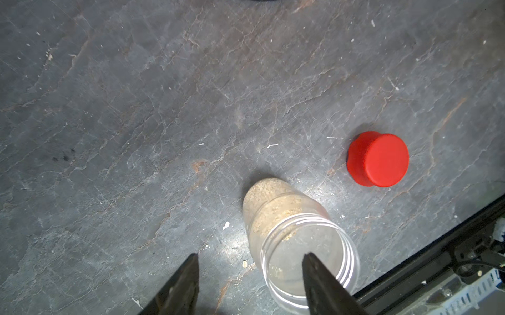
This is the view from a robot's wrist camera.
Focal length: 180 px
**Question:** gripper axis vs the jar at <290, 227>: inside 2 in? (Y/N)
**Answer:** Y

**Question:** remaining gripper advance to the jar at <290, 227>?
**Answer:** I'd say 2.5 cm.

